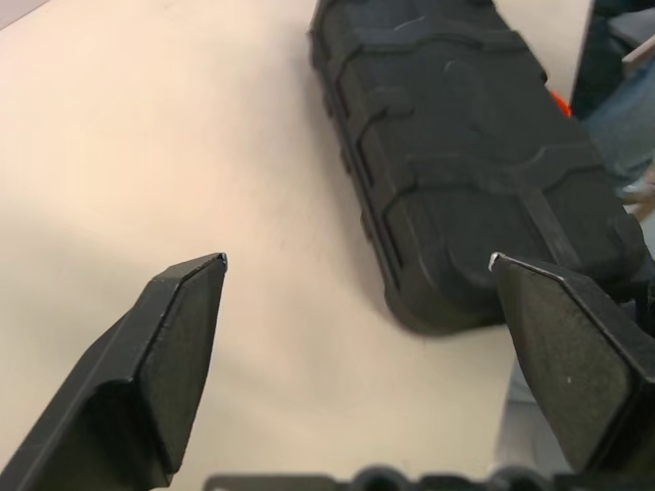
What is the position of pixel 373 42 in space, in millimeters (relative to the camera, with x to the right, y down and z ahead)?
(25, -114, 222)

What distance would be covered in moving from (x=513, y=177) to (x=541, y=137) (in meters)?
0.038

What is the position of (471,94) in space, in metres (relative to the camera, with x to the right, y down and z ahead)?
(0.078, -0.083, 0.218)

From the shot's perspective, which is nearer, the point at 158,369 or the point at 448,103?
the point at 158,369

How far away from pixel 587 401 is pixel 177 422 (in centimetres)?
6.9

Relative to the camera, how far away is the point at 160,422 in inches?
2.46

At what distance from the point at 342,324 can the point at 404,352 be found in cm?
3.2

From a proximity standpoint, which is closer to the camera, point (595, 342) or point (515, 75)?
point (595, 342)

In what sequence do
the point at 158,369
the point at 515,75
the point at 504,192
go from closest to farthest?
1. the point at 158,369
2. the point at 504,192
3. the point at 515,75

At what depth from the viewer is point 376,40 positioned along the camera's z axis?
0.223 m

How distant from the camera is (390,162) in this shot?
19.2cm

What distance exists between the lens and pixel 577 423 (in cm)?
6.9

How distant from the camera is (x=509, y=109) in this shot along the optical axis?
0.717ft

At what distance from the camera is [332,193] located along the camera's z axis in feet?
0.756

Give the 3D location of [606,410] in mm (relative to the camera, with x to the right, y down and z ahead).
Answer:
(43, 25, 62)

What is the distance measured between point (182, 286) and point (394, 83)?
0.177 m

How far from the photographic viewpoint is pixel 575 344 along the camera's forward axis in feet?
0.229

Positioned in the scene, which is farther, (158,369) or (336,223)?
(336,223)

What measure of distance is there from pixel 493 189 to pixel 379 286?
0.072 metres

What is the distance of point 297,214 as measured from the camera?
0.219m

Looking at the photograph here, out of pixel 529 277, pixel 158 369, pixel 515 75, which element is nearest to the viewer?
pixel 158 369

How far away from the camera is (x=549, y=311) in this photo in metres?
0.079
